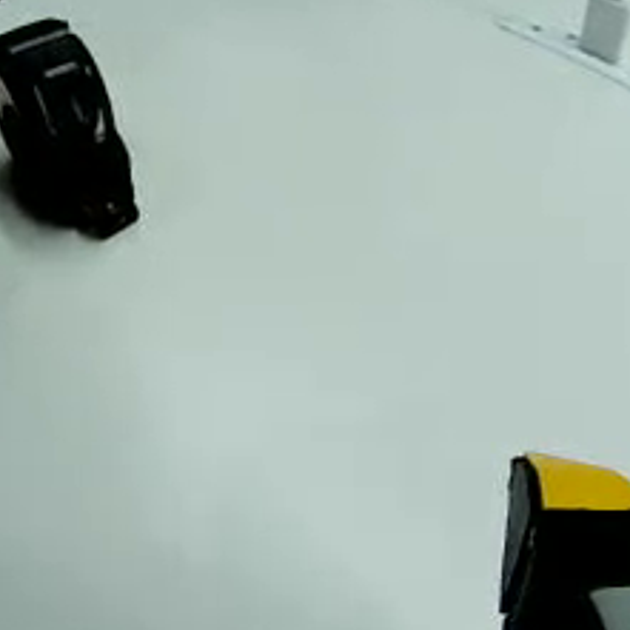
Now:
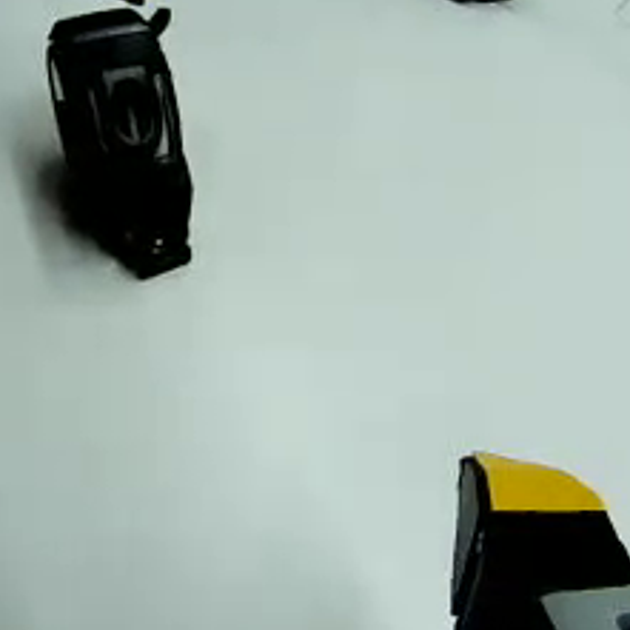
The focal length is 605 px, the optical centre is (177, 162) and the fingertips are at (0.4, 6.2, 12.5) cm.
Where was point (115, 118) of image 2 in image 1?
[61, 105]
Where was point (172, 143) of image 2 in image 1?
[107, 124]
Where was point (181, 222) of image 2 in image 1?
[126, 186]
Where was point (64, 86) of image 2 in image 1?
[9, 90]
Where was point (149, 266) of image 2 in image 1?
[105, 227]
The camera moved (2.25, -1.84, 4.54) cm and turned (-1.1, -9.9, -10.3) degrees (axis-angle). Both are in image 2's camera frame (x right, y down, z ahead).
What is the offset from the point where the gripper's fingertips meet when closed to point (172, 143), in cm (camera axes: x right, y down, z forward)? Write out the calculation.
Match in image 1: (107, 124)
Lens distortion: small
Without the rotation = (107, 124) rotated by (1.1, 9.9, 10.3) degrees = (220, 110)
Disparity in x = 220 − 172 = 48 px
Pixels from centre = 220 − 177 = 43 px
Depth = (focal length × move right − pixels from centre × move ahead) / disparity = (605 × 2.25 − 43 × 4.54) / 48 = (1361.25 − 195.22) / 48 = 1166.03 / 48 = 24.3 cm
Right of the camera = (x − centre x) × depth / focal length = (172 − 177) × 24.3 / 605 = -0.2 cm
Down from the camera = (y − centre y) × depth / focal length = (143 − 162) × 24.3 / 605 = -0.8 cm
Offset = (right, down, depth) − fingertips = (-0.2, -0.8, 24.3) − (0.4, 6.2, 12.5) = (-0.6, -7.0, 11.8) cm
If I closed now, would that point be between the fingertips? no
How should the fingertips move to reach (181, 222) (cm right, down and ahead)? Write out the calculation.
Match in image 1: (126, 186)
Lens distortion: small
Without the rotation = (126, 186) rotated by (1.1, 9.9, 10.3) degrees = (228, 174)
Disparity in y = 174 − 222 = -48 px
Pixels from centre = 174 − 162 = 12 px
Depth = (focal length × move down − pixels from centre × move ahead) / disparity = (605 × (-1.84) − 12 × 4.54) / (-48) = (-1113.2 − 54.48) / (-48) = -1167.68 / (-48) = 24.3 cm
Right of the camera = (x − centre x) × depth / focal length = (181 − 177) × 24.3 / 605 = 0.2 cm
Down from the camera = (y − centre y) × depth / focal length = (222 − 162) × 24.3 / 605 = 2.4 cm
Offset = (right, down, depth) − fingertips = (0.2, 2.4, 24.3) − (0.4, 6.2, 12.5) = (-0.2, -3.8, 11.8) cm
If I closed now, would that point be between the fingertips? no
